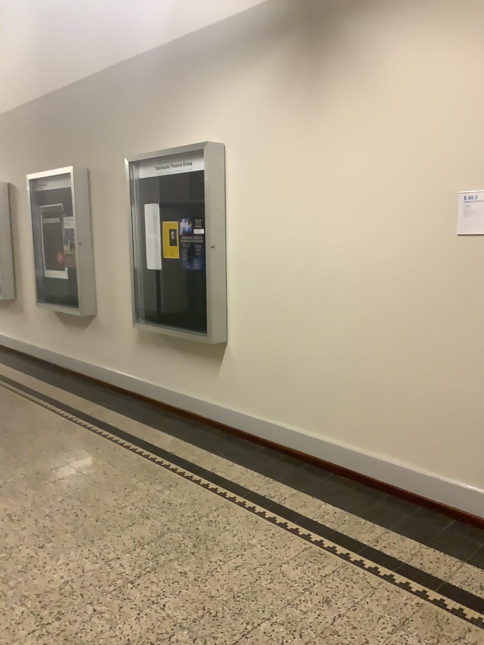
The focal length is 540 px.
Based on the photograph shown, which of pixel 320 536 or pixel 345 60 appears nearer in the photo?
pixel 320 536

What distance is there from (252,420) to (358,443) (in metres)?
0.93

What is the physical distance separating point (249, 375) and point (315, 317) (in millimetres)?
793

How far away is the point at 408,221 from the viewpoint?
2.97 metres

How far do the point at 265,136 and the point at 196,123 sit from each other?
2.40 feet

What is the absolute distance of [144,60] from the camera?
15.1 ft

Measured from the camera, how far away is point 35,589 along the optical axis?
2379 millimetres

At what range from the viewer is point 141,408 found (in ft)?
15.7

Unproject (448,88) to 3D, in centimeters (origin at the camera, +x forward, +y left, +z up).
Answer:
(271, -105, 115)

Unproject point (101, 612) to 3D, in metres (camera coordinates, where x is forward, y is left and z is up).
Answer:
(2.23, 0.58, -1.23)

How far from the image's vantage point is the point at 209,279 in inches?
159

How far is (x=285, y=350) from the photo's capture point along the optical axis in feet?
12.3

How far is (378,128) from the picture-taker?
119 inches

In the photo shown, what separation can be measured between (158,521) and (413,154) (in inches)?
95.1

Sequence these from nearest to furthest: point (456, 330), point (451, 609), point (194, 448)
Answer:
point (451, 609) < point (456, 330) < point (194, 448)

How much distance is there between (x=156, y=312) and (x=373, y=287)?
6.93 feet

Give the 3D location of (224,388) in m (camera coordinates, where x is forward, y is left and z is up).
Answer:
(4.24, 0.13, -0.57)

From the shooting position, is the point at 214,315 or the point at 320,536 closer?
the point at 320,536

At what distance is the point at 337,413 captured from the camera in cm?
348

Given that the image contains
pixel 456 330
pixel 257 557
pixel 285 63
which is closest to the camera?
pixel 257 557

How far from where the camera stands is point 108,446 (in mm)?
3949

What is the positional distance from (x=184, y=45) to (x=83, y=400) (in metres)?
3.14

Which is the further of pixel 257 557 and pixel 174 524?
pixel 174 524
